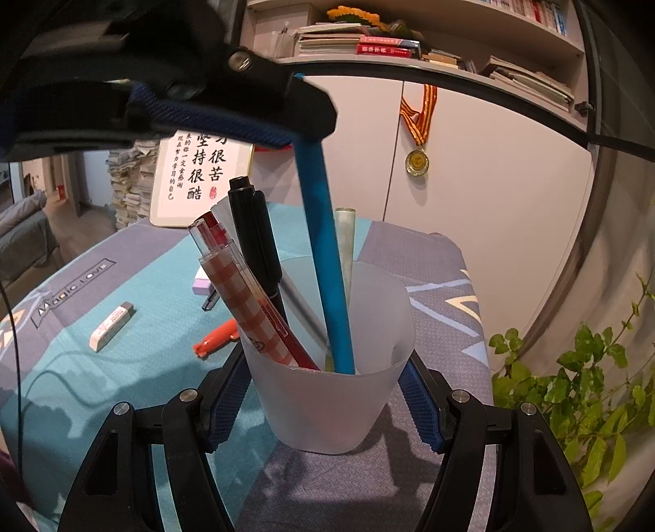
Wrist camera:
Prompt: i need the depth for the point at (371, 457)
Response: 12.4 centimeters

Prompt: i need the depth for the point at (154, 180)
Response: 35.2 centimeters

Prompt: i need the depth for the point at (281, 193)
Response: 67.8 centimeters

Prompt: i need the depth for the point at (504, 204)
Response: 46.8 centimeters

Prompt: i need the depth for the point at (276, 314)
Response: 8.7 centimeters

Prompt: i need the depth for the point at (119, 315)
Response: 18.3 centimeters

